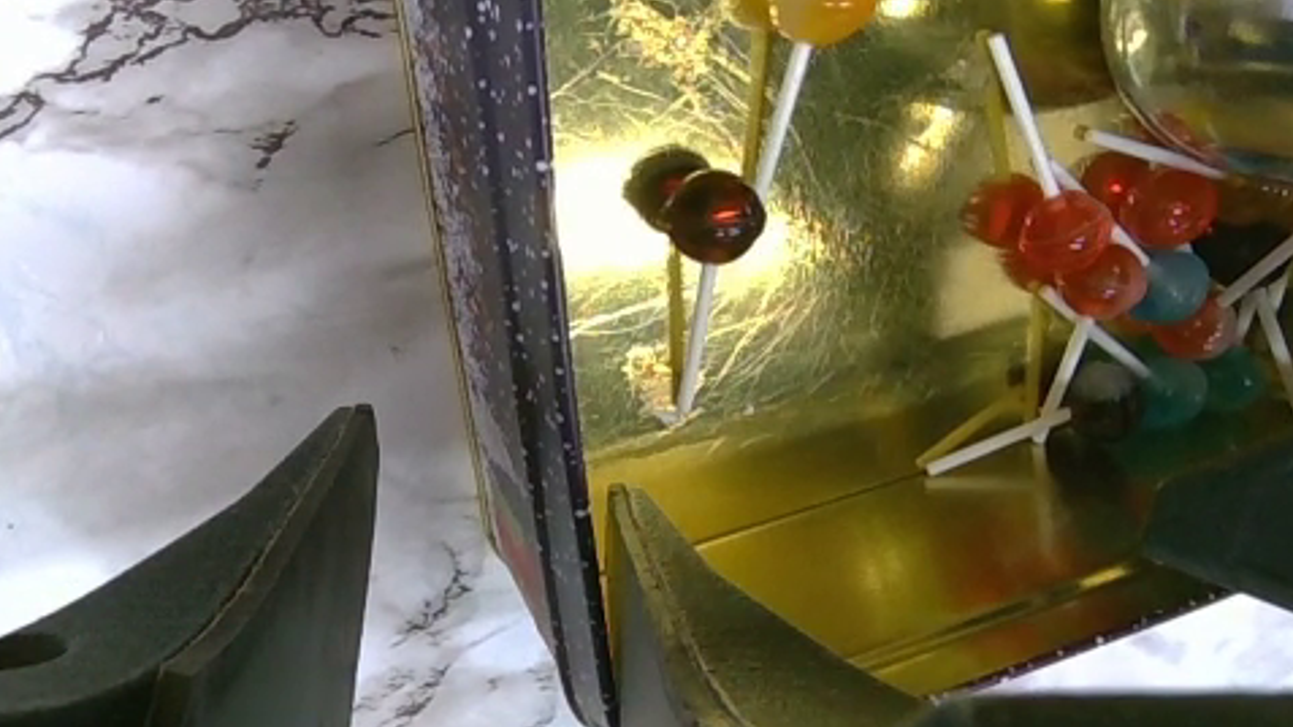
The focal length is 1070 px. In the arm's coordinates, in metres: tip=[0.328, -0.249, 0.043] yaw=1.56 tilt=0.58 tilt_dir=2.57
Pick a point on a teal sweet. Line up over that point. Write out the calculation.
Teal sweet: at (1175, 297)
Where the gripper would land: (496, 510)
Offset right in the image ≈ 0.131 m
Offset up in the image ≈ 0.014 m
Image right, in the arm's axes = (cos(yaw), sin(yaw)) = (cos(1.56), sin(1.56)) = (0.011, 1.000)
Image up, in the arm's axes = (-sin(yaw), cos(yaw)) = (-1.000, 0.011)
Move = offset right × image right + offset up × image up = 0.131 × (0.011, 1.000) + 0.014 × (-1.000, 0.011) = (-0.013, 0.131) m
New position = tip + move = (0.328, -0.249) + (-0.013, 0.131) = (0.315, -0.118) m
Distance to move = √((-0.013)² + 0.131²) = 0.132 m
Lined up to begin with (within 0.02 m)? 0.132 ≥ 0.02, so no
